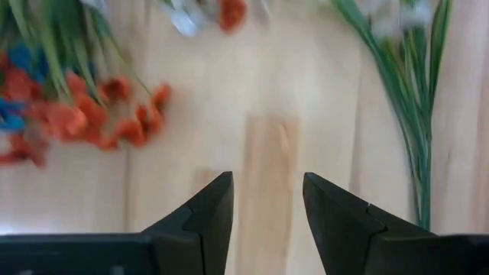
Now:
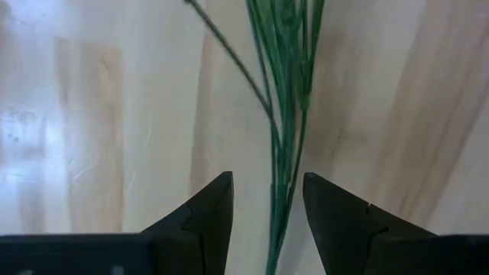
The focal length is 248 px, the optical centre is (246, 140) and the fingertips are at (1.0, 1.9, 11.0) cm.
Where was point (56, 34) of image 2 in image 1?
[245, 108]
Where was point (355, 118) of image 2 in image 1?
[457, 144]
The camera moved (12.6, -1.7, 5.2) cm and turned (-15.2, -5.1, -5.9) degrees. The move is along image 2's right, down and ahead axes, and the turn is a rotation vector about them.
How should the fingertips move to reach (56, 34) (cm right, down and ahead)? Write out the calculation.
In image 1: (245, 108)
Lens distortion: small
Corrected for the turn = (245, 108) rotated by (15.2, 5.1, 5.9) degrees = (275, 38)
Disparity in x = 275 − 56 = 219 px
Pixels from centre = 275 − 246 = 29 px
Depth = (focal length × move right − pixels from centre × move ahead) / disparity = (248 × 12.6 − 29 × 5.2) / 219 = (3124.8 − 150.8) / 219 = 2974 / 219 = 13.6 cm
Right of the camera ≈ -10.6 cm
Down from the camera ≈ -5.9 cm
Offset = (right, down, depth) − fingertips = (-10.6, -5.9, 13.6) − (1.0, 1.9, 11.0) = (-11.6, -7.8, 2.6) cm
If I closed now, would that point be between the fingertips? no
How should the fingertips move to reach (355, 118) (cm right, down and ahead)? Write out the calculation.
In image 1: (457, 144)
Lens distortion: small
Corrected for the turn = (457, 144) rotated by (15.2, 5.1, 5.9) degrees = (505, 100)
Disparity in x = 505 − 355 = 150 px
Pixels from centre = 505 − 246 = 259 px
Depth = (focal length × move right − pixels from centre × move ahead) / disparity = (248 × 12.6 − 259 × 5.2) / 150 = (3124.8 − 1346.8) / 150 = 1778 / 150 = 11.9 cm
Right of the camera = (x − centre x) × depth / focal length = (355 − 246) × 11.9 / 248 = 5.2 cm
Down from the camera = (y − centre y) × depth / focal length = (118 − 140) × 11.9 / 248 = -1.1 cm
Offset = (right, down, depth) − fingertips = (5.2, -1.1, 11.9) − (1.0, 1.9, 11.0) = (4.2, -3.0, 0.9) cm
If I closed now, would that point be between the fingertips? no
